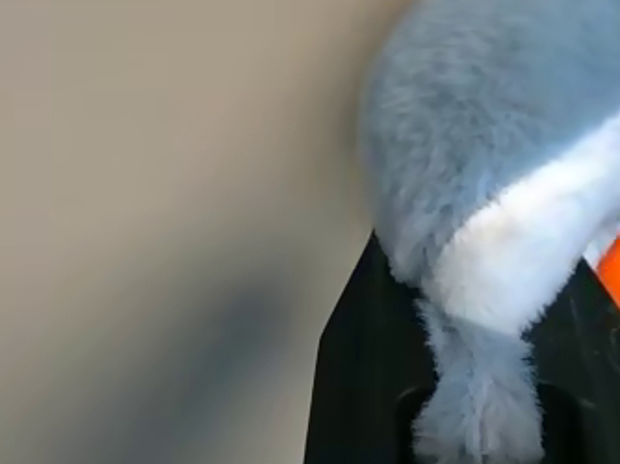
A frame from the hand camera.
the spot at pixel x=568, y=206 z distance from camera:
3.1 inches
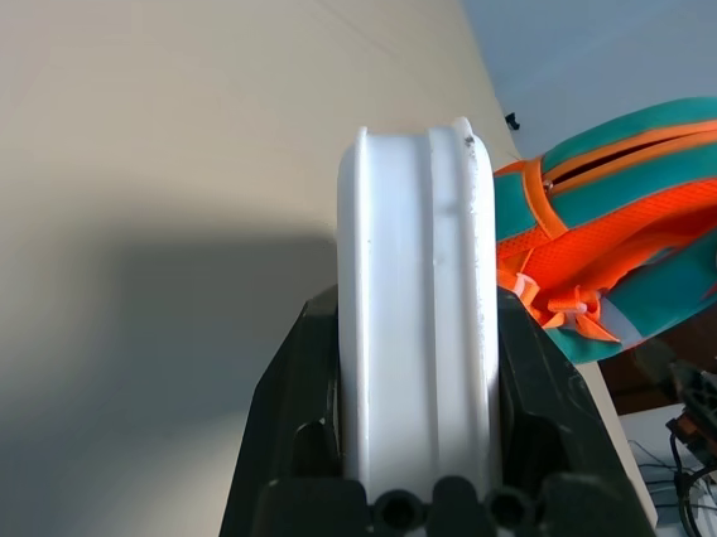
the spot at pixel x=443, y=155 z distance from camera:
3.7 inches
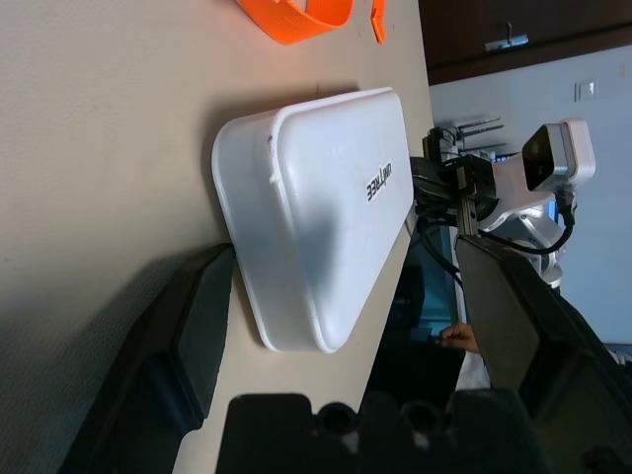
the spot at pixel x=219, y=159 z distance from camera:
4.9 inches
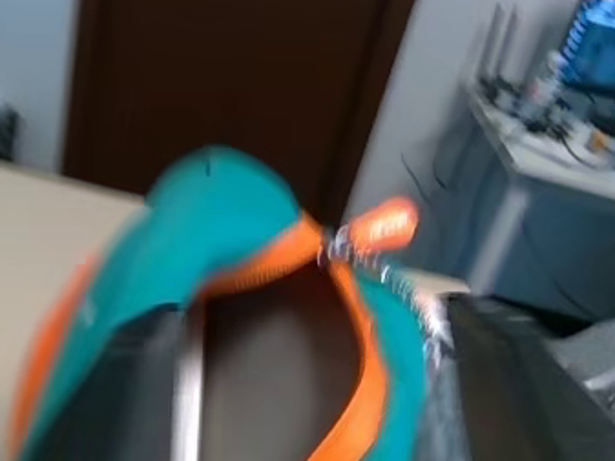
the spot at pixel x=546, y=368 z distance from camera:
3.9 inches
